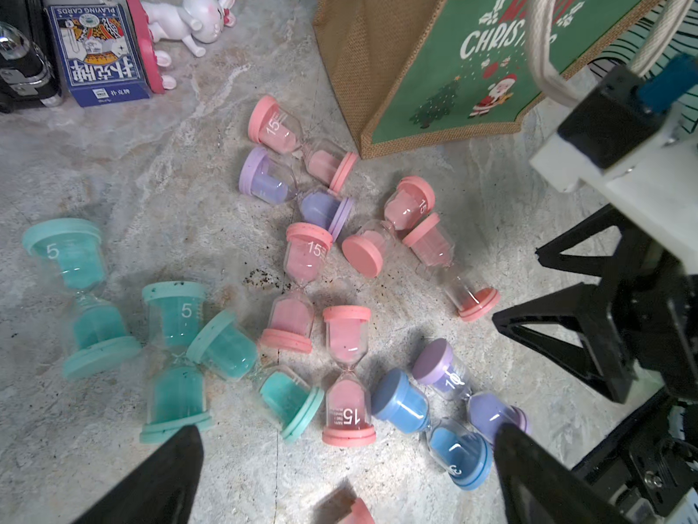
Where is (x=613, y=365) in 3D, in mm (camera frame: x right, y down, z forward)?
(147, 54, 163)

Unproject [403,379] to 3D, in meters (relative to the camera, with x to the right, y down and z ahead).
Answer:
(0.045, 0.091, 0.240)

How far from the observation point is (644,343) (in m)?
0.15

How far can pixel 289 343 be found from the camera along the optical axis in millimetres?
218

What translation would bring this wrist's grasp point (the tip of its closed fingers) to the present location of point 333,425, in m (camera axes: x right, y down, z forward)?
(-0.011, 0.066, 0.129)

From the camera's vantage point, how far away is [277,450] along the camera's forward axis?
23.4 centimetres

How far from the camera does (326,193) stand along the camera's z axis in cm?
27.9

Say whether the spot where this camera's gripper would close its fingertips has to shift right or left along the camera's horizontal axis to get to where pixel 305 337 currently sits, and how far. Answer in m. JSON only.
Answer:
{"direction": "left", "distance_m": 0.033}

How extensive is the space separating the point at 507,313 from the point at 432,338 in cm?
9.1

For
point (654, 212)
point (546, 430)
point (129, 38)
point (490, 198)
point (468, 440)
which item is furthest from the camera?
point (490, 198)

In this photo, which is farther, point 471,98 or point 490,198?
point 490,198

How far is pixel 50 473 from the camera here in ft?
0.64

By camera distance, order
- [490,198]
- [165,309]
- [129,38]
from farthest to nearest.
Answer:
[490,198], [129,38], [165,309]

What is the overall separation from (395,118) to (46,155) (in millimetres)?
313

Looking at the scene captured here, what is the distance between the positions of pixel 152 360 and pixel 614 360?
12.16 inches

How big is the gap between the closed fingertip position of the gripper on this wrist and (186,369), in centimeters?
16.4

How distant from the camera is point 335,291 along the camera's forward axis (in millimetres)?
286

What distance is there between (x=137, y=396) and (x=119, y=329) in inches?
2.02

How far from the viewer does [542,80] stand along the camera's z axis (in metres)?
0.20

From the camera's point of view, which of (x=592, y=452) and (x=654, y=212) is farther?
(x=592, y=452)

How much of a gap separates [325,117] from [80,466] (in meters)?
0.36

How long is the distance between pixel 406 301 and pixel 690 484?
368 millimetres

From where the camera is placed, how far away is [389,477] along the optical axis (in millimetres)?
252

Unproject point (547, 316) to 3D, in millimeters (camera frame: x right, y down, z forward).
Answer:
(131, 34, 194)

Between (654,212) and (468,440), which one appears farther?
(468,440)

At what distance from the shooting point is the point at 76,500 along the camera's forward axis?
19.4cm

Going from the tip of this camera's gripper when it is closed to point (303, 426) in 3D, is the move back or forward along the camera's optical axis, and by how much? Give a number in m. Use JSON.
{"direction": "forward", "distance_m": 0.113}
